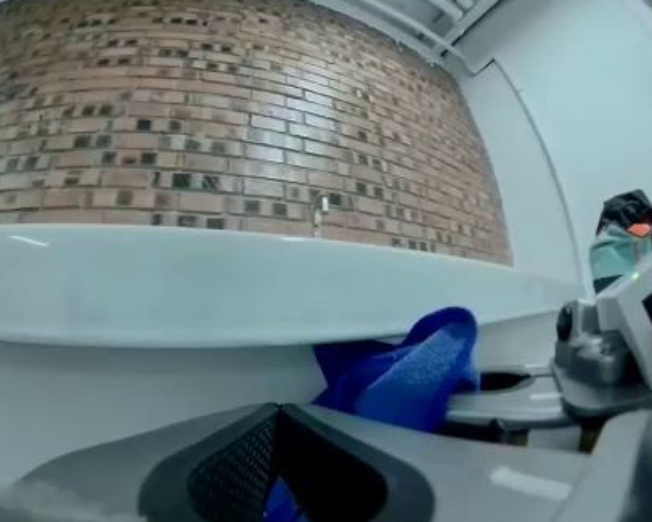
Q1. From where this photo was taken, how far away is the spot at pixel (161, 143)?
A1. 20.9 in.

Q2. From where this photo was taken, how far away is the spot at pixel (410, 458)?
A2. 2.3 in.

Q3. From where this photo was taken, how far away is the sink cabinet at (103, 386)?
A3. 3.1 in.

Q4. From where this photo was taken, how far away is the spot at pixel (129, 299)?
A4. 2.5 in.

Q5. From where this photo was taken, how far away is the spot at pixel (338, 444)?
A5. 2.7 in.

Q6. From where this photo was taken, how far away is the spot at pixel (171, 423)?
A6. 3.7 in.

